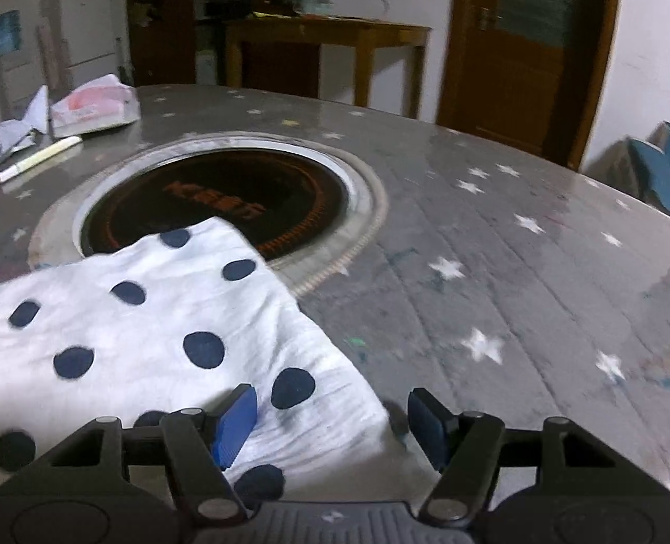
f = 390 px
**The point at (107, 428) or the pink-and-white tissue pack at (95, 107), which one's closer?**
The point at (107, 428)

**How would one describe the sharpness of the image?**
Somewhat soft and grainy

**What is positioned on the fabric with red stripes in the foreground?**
The fabric has dark polka dots, not red stripes.

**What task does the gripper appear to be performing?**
Handling a piece of fabric on a table

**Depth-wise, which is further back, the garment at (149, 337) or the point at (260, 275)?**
The point at (260, 275)

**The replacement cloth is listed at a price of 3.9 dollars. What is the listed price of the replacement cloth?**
3.9 dollars

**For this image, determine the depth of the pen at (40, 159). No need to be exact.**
405 millimetres

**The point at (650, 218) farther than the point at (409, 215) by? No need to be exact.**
64 millimetres

